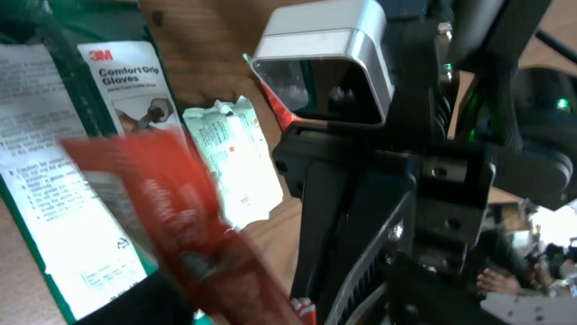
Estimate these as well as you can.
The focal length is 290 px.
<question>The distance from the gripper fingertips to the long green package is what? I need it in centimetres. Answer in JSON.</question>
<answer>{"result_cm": 20.8}</answer>
